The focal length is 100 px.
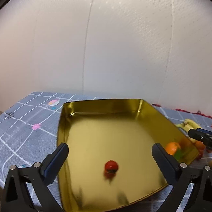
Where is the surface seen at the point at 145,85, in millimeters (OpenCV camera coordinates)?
(184, -101, 438)

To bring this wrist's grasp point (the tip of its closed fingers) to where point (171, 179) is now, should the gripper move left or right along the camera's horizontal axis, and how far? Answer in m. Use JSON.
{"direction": "right", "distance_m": 0.048}

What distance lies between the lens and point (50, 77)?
1.643ft

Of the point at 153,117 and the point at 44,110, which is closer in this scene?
the point at 153,117

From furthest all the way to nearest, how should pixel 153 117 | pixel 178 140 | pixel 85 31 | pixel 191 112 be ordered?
pixel 191 112 → pixel 85 31 → pixel 153 117 → pixel 178 140

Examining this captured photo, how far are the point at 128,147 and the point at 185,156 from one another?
153 mm

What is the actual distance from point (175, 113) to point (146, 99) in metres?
0.17

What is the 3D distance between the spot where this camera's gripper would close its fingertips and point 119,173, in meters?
0.09

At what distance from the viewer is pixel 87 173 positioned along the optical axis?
0.487 ft

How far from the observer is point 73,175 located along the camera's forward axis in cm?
14.2

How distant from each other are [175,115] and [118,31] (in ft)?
1.49

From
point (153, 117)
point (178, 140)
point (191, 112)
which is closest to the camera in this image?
point (178, 140)

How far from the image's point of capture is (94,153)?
0.19m

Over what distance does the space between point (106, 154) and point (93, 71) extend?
0.38m

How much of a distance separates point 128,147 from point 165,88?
0.37 meters

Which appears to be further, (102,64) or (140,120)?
(102,64)

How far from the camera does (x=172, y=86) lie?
1.341 ft

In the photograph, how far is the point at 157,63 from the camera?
0.38m

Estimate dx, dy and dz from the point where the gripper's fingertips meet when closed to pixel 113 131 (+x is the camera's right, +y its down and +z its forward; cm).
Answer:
(1.7, 2.3, 13.2)

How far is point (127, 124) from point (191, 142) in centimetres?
19.3

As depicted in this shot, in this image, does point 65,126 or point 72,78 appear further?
point 72,78

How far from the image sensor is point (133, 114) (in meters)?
0.35

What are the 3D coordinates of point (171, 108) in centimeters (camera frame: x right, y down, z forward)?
(35.5, 1.0, 45.6)

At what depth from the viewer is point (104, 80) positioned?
1.527ft

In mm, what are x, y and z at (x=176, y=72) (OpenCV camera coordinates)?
(334, -171, 374)

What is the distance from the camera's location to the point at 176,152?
0.16 metres

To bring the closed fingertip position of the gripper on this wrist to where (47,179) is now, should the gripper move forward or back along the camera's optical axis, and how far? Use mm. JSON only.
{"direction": "back", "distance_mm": 75}
